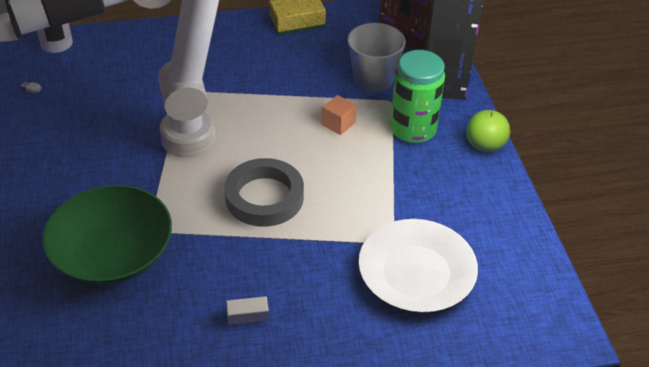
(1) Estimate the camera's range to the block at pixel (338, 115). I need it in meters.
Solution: 1.34
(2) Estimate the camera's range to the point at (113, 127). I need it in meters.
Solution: 1.37
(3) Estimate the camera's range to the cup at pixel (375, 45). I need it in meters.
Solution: 1.46
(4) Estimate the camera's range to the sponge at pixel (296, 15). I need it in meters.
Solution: 1.52
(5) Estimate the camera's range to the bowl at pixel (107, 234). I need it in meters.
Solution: 1.21
